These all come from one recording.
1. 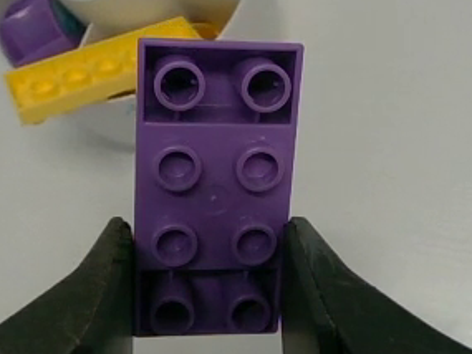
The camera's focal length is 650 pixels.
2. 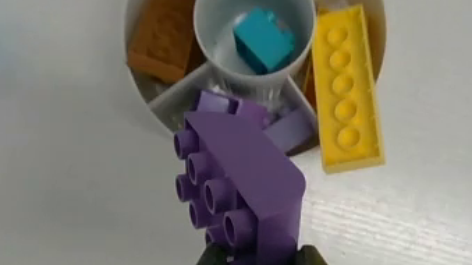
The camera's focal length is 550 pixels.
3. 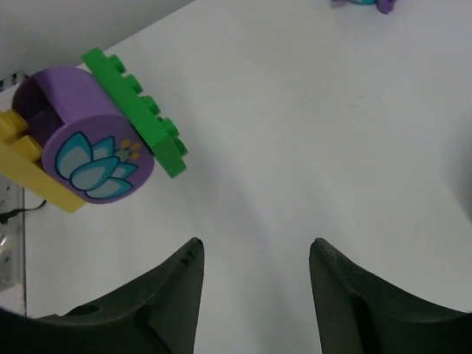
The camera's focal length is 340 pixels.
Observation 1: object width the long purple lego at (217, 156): 32 millimeters
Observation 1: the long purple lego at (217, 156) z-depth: 132 millimeters
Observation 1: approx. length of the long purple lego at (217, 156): 63 millimeters
